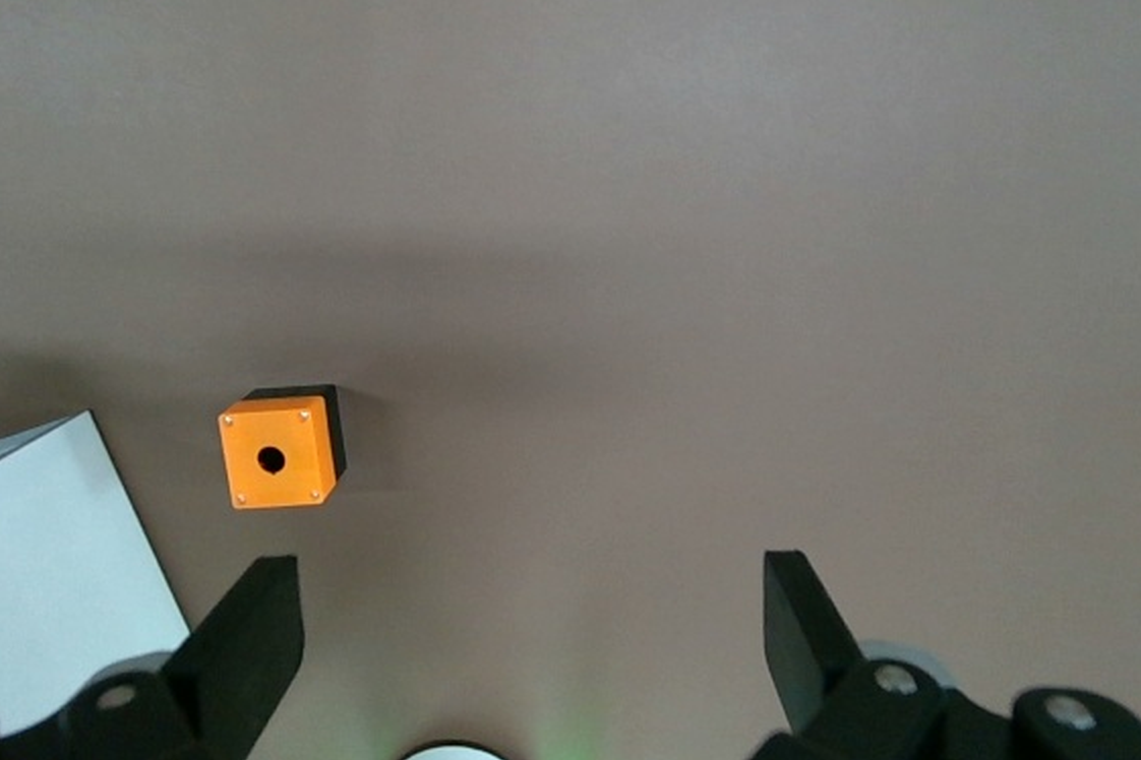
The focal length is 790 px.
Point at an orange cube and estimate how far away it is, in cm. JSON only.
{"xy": [285, 448], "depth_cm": 60.0}
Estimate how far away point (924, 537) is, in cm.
67.3
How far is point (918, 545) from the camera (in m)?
0.675
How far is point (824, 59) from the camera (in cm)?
60.1
